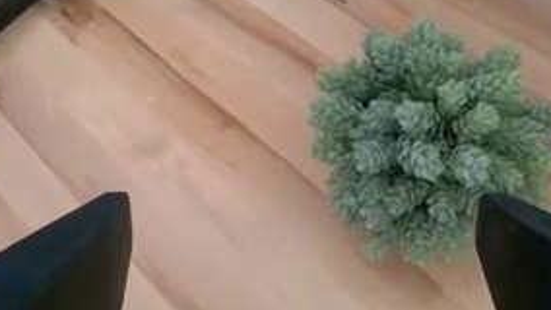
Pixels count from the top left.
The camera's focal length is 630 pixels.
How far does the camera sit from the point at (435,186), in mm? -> 362 millimeters.
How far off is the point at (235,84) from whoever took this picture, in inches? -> 21.3 inches.
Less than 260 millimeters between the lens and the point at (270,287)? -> No.
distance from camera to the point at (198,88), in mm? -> 548 millimeters.
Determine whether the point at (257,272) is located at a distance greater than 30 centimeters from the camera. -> Yes.
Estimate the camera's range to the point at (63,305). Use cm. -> 7.7 centimeters.
